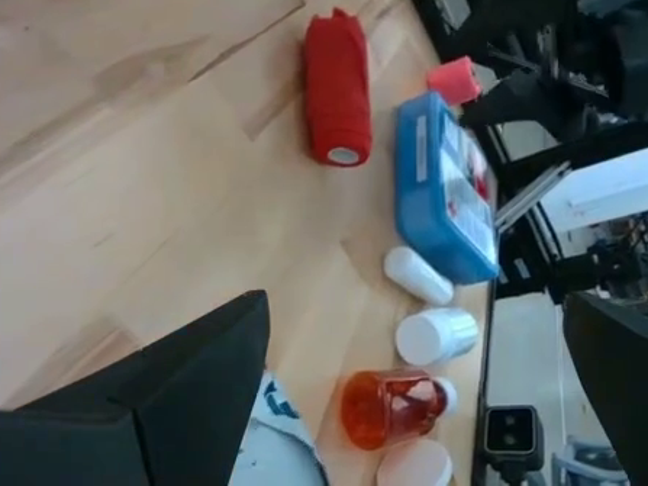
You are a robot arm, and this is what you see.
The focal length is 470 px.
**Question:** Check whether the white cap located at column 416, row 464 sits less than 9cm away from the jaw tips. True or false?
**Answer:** False

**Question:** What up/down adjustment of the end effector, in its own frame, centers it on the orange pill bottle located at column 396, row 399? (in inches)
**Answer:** For the arm to point straight at the orange pill bottle located at column 396, row 399, its up/down shift in the gripper frame is 5.2in down.

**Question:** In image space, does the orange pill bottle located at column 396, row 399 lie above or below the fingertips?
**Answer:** In the image, the orange pill bottle located at column 396, row 399 is below the fingertips.

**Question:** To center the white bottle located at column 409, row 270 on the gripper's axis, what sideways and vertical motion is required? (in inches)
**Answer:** Aligning the claw with the white bottle located at column 409, row 270 in the gripper frame takes 0.6in right and 3.9in down.

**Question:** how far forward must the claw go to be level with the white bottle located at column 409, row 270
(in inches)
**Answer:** Measured along the approach axis, the fingertips are short of the white bottle located at column 409, row 270 by 9.5in.

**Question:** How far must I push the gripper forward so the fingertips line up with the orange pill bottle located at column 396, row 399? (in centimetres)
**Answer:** To be level with the orange pill bottle located at column 396, row 399, the gripper must still advance 13.1cm.

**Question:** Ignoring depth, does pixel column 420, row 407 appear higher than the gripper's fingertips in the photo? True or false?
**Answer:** False.

